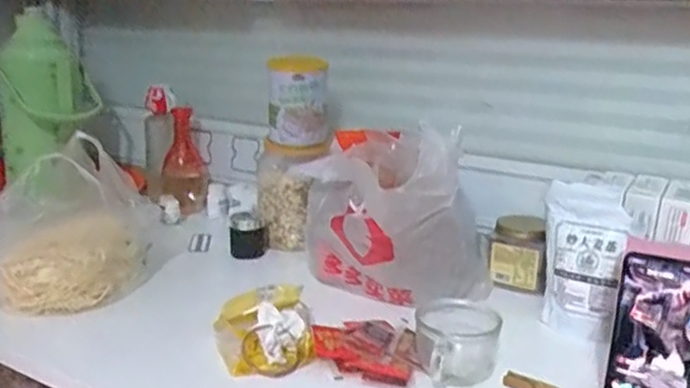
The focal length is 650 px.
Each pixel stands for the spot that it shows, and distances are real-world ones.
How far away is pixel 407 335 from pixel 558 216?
0.252 m

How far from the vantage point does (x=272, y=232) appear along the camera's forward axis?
109.1 cm

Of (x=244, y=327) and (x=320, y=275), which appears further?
(x=320, y=275)

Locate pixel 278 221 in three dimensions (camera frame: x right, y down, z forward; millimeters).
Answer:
(-113, 47, 1092)

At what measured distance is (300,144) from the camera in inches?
42.46

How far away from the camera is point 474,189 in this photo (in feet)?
3.649

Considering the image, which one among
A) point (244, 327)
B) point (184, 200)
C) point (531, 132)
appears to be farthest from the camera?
point (184, 200)

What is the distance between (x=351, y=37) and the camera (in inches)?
41.79

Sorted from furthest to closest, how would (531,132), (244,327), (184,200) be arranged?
(184,200) → (531,132) → (244,327)

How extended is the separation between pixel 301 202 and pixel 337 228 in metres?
0.189

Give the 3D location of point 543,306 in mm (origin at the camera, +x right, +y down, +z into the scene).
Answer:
(271, 154, 884)

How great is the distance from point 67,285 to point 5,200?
137mm

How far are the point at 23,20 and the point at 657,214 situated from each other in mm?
1150

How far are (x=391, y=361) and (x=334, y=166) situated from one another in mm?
313

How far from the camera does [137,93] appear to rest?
146.3 centimetres

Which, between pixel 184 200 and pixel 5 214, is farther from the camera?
pixel 184 200

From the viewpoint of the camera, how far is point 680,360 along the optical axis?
63.9 centimetres

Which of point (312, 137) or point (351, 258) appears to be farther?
point (312, 137)

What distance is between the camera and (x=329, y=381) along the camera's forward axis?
0.708m

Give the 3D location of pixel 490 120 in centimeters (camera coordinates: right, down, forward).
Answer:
(24.7, -12.4, 109.2)

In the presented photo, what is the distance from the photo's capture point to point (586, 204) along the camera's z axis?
0.825m

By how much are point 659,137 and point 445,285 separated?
407 millimetres

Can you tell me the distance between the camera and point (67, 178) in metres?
0.843
